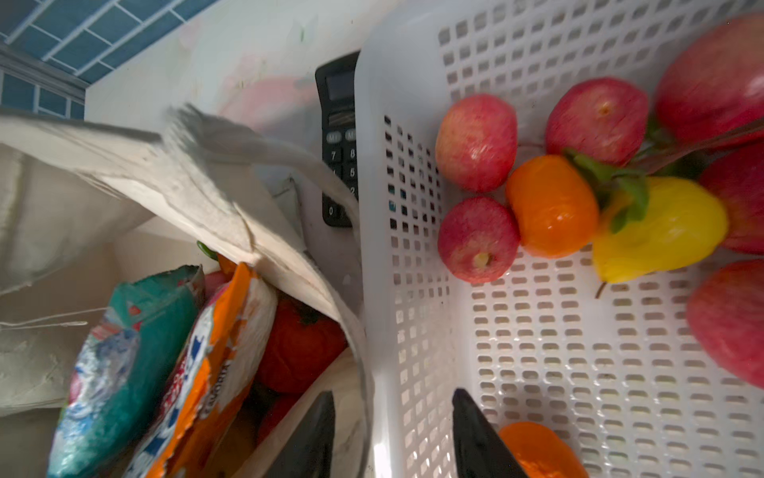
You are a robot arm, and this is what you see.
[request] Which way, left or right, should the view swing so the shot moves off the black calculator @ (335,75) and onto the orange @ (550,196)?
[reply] right
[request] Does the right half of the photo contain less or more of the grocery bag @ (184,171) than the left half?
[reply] less
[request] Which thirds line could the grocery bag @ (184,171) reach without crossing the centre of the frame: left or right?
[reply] left
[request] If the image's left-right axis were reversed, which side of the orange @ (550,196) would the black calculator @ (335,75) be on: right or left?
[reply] right
